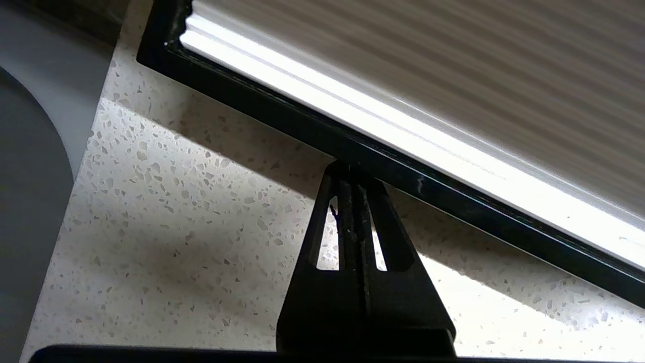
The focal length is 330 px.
Looking at this photo, what's the depth of the spot at column 134, row 217? Measure in inches.
=> 7.2
What is the distance between the spot at column 134, row 217 and the spot at column 247, row 274, measured point to point? Measure in inches.
=> 2.7
Please tell me whether the spot at column 485, row 312 or the spot at column 80, row 209 is farther from the camera.
=> spot at column 80, row 209
